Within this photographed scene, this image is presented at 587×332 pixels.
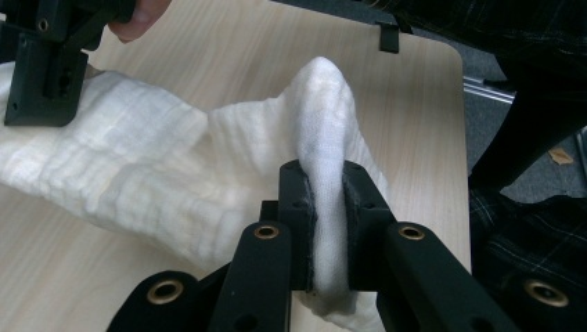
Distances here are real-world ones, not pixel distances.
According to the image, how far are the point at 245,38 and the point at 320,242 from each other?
0.29 metres

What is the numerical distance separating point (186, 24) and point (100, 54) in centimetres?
9.1

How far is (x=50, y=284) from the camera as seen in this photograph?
193mm

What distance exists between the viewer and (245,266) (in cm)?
6.0

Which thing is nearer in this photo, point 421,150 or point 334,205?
point 334,205

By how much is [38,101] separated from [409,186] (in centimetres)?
24.5

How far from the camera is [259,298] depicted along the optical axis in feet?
0.17

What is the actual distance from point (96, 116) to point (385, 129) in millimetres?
226

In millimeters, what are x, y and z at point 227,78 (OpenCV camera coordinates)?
(-64, -85, 291)

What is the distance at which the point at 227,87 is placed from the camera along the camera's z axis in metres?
0.28

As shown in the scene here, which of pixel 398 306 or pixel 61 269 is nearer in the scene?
pixel 398 306

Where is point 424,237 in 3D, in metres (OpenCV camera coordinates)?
(0.031, 0.017, 0.070)

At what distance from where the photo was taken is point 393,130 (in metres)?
0.28

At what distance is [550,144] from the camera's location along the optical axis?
39.6 cm

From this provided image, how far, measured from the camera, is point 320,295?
0.09m

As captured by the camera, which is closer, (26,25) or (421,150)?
(26,25)

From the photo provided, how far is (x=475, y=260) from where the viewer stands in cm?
29.0
